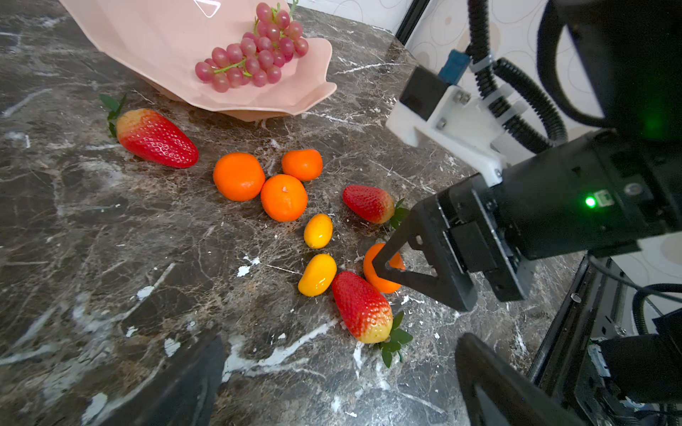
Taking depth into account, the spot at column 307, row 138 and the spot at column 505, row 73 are 218 millimetres apart.
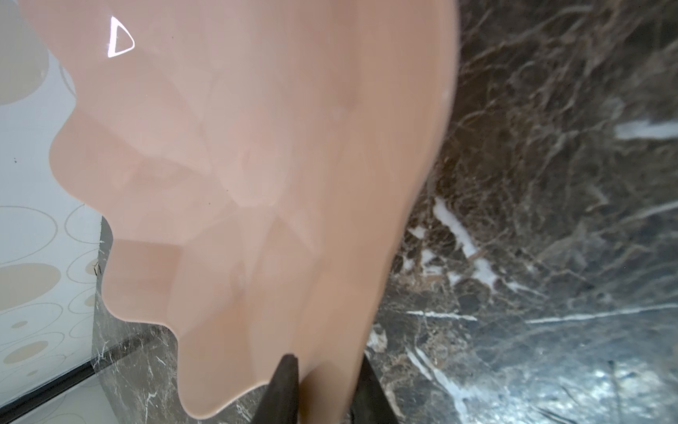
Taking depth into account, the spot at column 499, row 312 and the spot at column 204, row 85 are 191 millimetres apart.
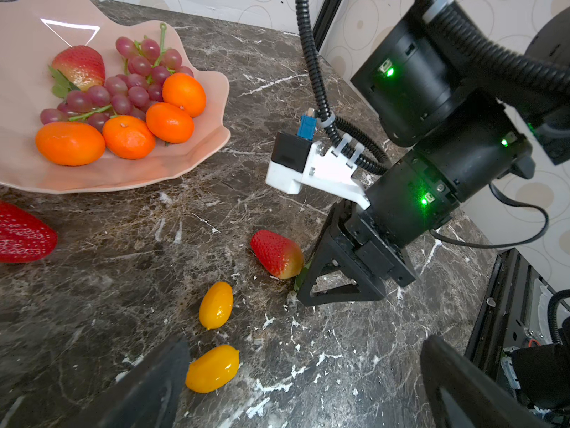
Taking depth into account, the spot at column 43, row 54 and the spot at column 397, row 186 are 367 millimetres apart.
